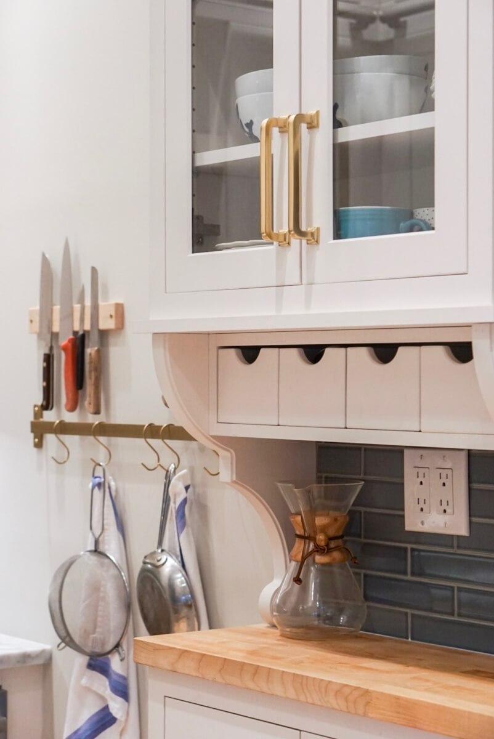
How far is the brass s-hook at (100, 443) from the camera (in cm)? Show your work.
Opposite edges: (96, 421), (107, 466)
Physical size across the view ≈ 7.3 cm
Size in pixels = √((107 - 96)² + (466 - 421)²) = 46 px
Focal length ≈ 1800 px
Depth = focal length × physical size / size in pixels = 1800 × 7.3 / 46 = 285.7 cm
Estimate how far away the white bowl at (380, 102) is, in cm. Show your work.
Opposite edges: (333, 100), (427, 95)
Physical size across the view ≈ 11.3 cm
Size in pixels = √((427 - 333)² + (100 - 95)²) = 94 px
Depth = focal length × physical size / size in pixels = 1800 × 11.3 / 94 = 216.4 cm
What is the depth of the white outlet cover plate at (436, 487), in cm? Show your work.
Opposite edges: (436, 449), (436, 534)
Physical size across the view ≈ 11.0 cm
Size in pixels = 534 - 449 = 85 px
Depth = focal length × physical size / size in pixels = 1800 × 11.0 / 85 = 232.9 cm
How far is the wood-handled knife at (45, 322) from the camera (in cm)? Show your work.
Opposite edges: (44, 254), (46, 411)
Physical size across the view ≈ 26.2 cm
Size in pixels = √((46 - 44)² + (411 - 254)²) = 157 px
Depth = focal length × physical size / size in pixels = 1800 × 26.2 / 157 = 300.4 cm
